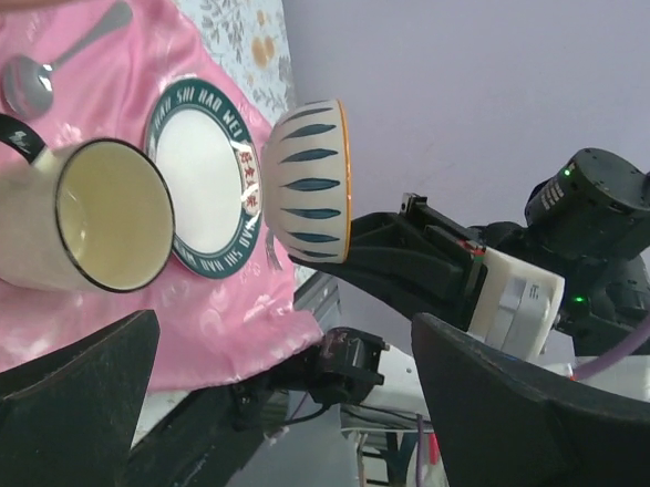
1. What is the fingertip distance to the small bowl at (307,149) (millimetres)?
Close to 132 mm.
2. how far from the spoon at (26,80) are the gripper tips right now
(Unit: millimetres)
241 mm.
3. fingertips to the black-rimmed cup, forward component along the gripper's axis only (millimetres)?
144 mm in the pointing direction.
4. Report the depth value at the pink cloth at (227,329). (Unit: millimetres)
It's roughly 490 mm from the lens.
